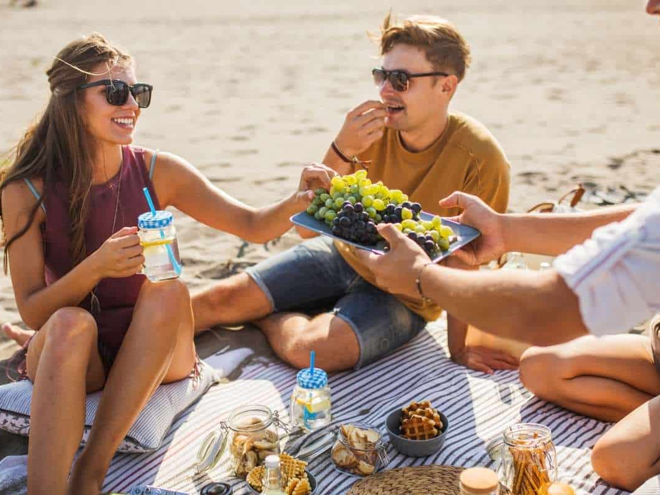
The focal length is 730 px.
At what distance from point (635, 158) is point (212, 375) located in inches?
228

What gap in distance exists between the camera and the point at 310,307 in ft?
16.1

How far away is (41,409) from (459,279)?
1.76 m

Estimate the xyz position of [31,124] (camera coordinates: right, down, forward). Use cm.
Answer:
(-151, -62, 370)

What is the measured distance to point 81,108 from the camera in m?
3.60

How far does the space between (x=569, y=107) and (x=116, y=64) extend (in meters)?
8.17

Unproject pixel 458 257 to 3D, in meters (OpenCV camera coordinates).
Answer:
(0.62, 0.05, 3.52)

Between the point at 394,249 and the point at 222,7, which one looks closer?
the point at 394,249

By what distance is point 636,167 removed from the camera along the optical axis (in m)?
7.61

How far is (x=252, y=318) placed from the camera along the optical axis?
15.7 feet

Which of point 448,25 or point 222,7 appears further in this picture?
point 222,7

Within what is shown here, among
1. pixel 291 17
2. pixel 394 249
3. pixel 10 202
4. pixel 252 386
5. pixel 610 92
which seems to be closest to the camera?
pixel 394 249

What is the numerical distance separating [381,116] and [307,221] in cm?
104

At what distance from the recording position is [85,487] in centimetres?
305

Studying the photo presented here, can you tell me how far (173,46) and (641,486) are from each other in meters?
13.9

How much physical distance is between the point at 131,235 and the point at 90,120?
78 centimetres

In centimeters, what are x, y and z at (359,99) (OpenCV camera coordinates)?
(45, -221, 1094)

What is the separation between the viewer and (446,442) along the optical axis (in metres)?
3.62

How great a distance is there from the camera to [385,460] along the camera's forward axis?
11.2 ft

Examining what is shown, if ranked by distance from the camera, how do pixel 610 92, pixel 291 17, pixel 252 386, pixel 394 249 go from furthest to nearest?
pixel 291 17 > pixel 610 92 > pixel 252 386 > pixel 394 249

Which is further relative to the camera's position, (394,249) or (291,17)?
(291,17)

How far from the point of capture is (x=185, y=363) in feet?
12.7

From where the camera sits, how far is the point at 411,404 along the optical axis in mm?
3656
